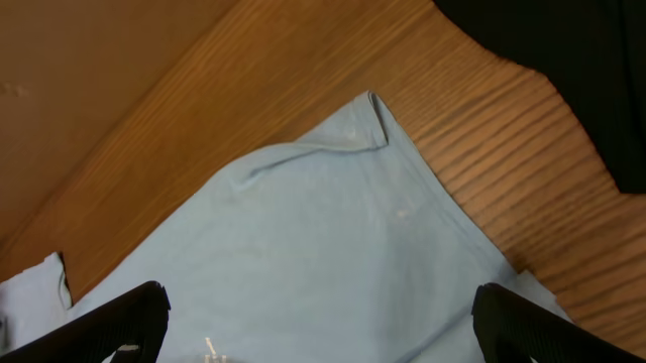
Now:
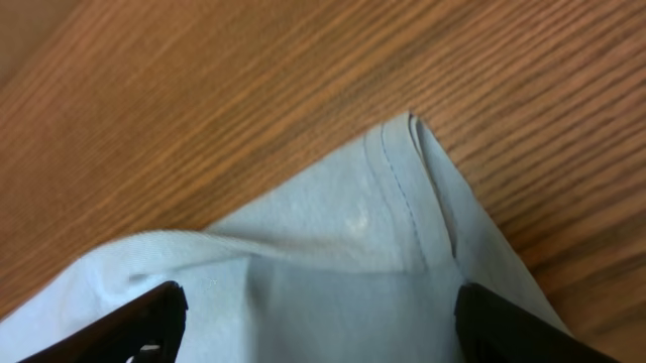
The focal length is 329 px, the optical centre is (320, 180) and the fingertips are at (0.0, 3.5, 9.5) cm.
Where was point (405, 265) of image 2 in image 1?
[369, 147]
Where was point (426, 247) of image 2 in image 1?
[377, 139]
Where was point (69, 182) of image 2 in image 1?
[200, 139]
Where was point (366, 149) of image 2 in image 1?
[353, 106]
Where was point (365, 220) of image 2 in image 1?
[355, 133]
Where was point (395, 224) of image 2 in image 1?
[365, 133]
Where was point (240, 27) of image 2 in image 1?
[289, 57]
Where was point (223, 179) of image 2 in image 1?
[286, 127]
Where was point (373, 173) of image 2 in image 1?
[356, 115]
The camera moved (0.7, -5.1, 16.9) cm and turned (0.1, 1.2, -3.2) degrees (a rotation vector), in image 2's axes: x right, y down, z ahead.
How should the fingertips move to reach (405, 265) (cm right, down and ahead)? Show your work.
Same point in image 1: (369, 147)
Lens distortion: small
Without the rotation = (369, 147) rotated by (-0.1, -1.2, 3.2) degrees = (364, 150)
Parallax in y = 150 − 265 = -115 px
Pixels from centre = 150 − 180 = -30 px
Depth = (focal length × move down − pixels from centre × move ahead) ÷ parallax = (329 × (-5.1) − (-30) × 16.9) ÷ (-115) = (-1677.9 − (-507)) ÷ (-115) = -1170.9 ÷ (-115) = 10.2 cm
Right of the camera = (x − centre x) × depth ÷ focal length = (405 − 320) × 10.2 ÷ 329 = 2.6 cm
Down from the camera = (y − centre y) × depth ÷ focal length = (265 − 180) × 10.2 ÷ 329 = 2.6 cm
From the fingertips = (right, down, depth) − fingertips = (2.6, 2.6, 10.2) − (0.0, 3.5, 9.5) = (2.6, -0.9, 0.7) cm
Between the fingers? maybe
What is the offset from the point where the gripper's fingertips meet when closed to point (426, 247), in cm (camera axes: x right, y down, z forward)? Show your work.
Same point in image 1: (377, 139)
Lens distortion: small
Without the rotation = (377, 139) rotated by (-0.1, -1.2, 3.2) degrees = (372, 143)
Parallax in y = 143 − 247 = -104 px
Pixels from centre = 143 − 180 = -37 px
Depth = (focal length × move down − pixels from centre × move ahead) ÷ parallax = (329 × (-5.1) − (-37) × 16.9) ÷ (-104) = (-1677.9 − (-625.3)) ÷ (-104) = -1052.6 ÷ (-104) = 10.1 cm
Right of the camera = (x − centre x) × depth ÷ focal length = (426 − 320) × 10.1 ÷ 329 = 3.3 cm
Down from the camera = (y − centre y) × depth ÷ focal length = (247 − 180) × 10.1 ÷ 329 = 2.1 cm
From the fingertips = (right, down, depth) − fingertips = (3.3, 2.1, 10.1) − (0.0, 3.5, 9.5) = (3.3, -1.4, 0.6) cm
Between the fingers? maybe
